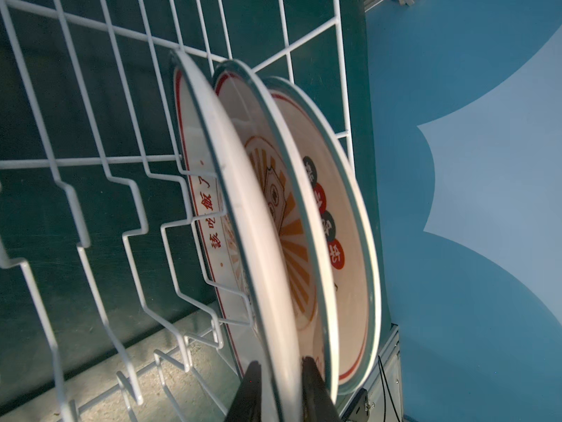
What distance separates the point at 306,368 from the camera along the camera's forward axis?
2.82 inches

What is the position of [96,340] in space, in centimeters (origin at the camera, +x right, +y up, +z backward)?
(-13.6, -8.9, -16.5)

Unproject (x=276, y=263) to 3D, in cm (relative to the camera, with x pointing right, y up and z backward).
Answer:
(-0.1, -1.4, -6.6)

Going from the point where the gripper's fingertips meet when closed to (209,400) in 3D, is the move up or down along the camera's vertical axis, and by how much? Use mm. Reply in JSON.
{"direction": "down", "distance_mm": 122}

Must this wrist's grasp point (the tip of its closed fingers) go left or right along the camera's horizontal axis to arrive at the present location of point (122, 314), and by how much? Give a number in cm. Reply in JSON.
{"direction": "left", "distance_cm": 12.3}

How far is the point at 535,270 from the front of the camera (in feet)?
1.412

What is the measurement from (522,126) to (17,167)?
643mm

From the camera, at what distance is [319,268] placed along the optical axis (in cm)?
6.9

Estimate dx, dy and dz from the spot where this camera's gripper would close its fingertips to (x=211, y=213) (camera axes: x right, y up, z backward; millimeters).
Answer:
(-58, 56, -111)

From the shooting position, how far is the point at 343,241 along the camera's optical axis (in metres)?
0.100

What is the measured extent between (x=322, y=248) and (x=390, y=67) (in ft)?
1.920

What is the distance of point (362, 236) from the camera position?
0.294 ft

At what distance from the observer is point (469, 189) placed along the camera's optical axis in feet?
1.563

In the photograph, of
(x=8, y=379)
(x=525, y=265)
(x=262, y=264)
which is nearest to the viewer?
(x=262, y=264)

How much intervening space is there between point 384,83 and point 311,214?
57.5cm

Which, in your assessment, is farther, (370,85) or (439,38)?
(370,85)

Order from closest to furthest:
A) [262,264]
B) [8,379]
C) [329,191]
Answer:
[262,264] < [329,191] < [8,379]

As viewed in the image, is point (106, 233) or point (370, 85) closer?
point (106, 233)

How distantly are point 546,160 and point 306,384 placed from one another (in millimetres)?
568

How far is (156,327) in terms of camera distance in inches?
7.64

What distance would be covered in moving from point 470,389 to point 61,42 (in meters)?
0.860

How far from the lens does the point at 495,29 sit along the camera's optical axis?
42.4cm

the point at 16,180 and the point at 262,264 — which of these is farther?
the point at 16,180

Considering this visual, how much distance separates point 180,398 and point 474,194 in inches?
22.86

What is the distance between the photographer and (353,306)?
0.320 ft

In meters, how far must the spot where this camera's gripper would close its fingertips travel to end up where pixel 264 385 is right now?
0.025

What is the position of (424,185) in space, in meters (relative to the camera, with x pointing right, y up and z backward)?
(0.315, 0.049, -0.524)
